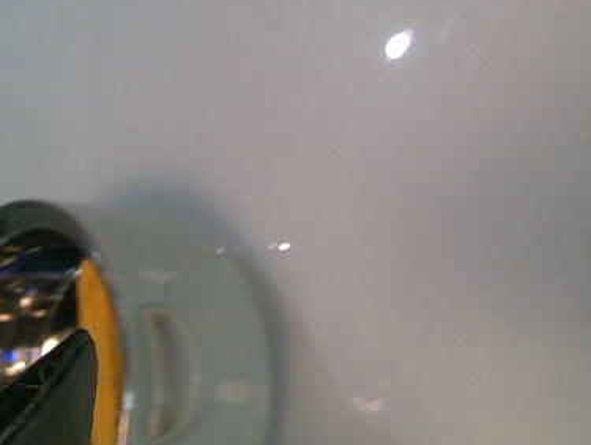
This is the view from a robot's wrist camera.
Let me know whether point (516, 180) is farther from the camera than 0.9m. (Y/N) N
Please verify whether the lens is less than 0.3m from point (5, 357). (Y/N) N
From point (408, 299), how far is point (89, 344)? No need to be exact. ~0.34m
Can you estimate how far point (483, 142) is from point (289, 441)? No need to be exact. ~0.25m
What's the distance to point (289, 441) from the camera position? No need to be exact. ~0.45m
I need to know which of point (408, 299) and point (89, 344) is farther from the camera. point (408, 299)
